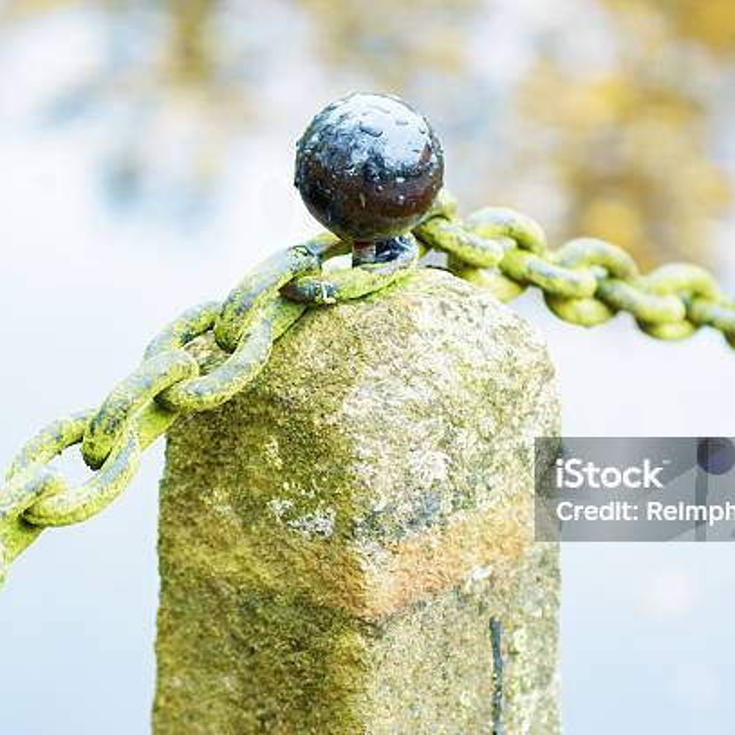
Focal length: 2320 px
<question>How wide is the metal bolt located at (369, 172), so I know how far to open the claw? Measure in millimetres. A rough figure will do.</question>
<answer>70</answer>
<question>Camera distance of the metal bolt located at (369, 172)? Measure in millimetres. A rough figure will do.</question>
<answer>1107</answer>
